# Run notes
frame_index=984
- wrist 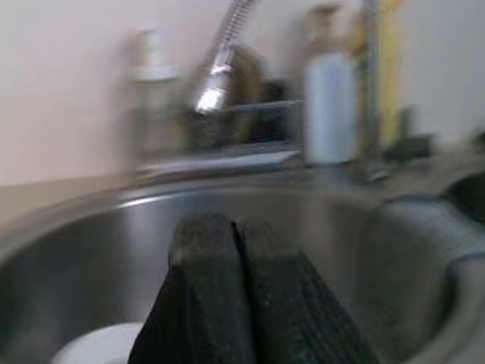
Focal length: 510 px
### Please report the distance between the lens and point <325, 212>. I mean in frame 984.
52.8 cm

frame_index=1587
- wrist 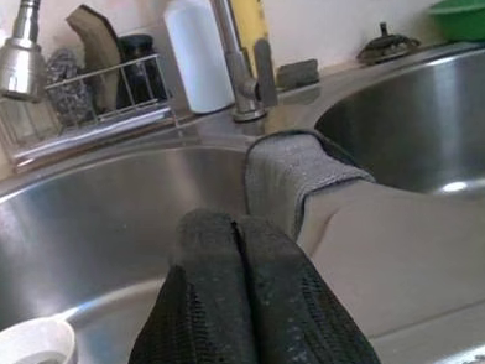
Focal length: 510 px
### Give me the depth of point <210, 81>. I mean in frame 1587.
56.1 cm

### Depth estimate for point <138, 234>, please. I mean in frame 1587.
53.3 cm

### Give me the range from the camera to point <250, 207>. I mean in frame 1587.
45.6 cm

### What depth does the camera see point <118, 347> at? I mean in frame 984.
48.0 cm

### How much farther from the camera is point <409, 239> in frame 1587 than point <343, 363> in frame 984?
19.6 cm

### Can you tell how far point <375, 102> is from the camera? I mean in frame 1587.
55.9 cm

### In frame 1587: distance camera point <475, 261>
23.0 cm

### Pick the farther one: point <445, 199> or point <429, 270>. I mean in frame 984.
Point <445, 199>

